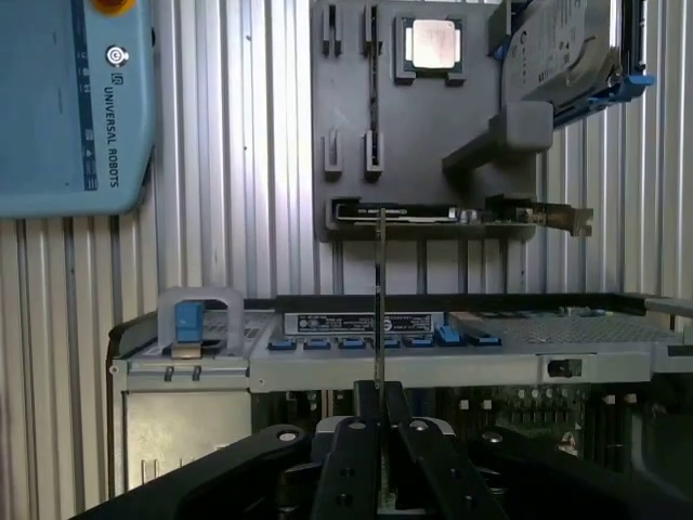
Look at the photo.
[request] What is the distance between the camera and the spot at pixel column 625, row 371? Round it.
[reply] The camera is 24 cm from the spot at pixel column 625, row 371.
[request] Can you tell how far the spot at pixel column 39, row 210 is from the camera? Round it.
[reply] 34 cm.
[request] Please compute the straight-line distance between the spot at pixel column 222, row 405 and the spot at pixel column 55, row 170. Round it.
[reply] Approximately 25 cm.
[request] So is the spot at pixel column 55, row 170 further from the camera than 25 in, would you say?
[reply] No
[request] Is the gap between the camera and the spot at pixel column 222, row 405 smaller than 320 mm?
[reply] Yes
